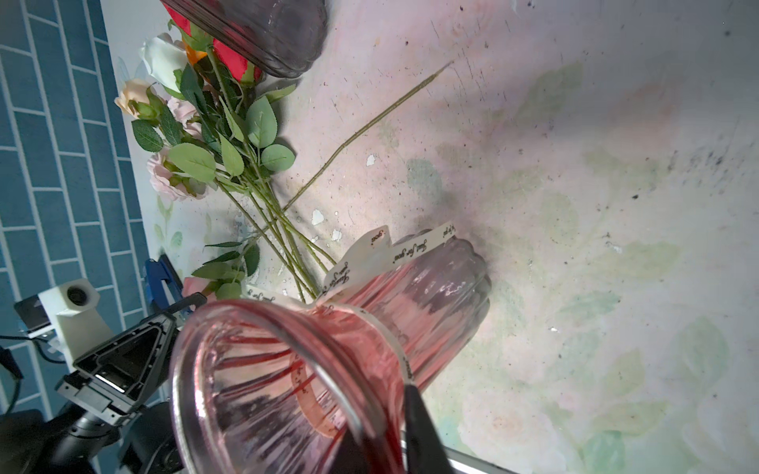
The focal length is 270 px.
Question: Which answer, left or right, is the mistaken side of the gripper where the pink bloom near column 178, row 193 sits in the camera view?
Answer: Right

Question: Pulling the pink bloom toward the side edge of the photo it's closest to: left or right?
Answer: Left

Question: If you kept only the pixel columns with index above width / 2, would the leaf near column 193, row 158 still be visible?
Answer: No

Question: Pushed sideways the long way to the frame's border, which border does the leaf hit, right or left?
Answer: Right

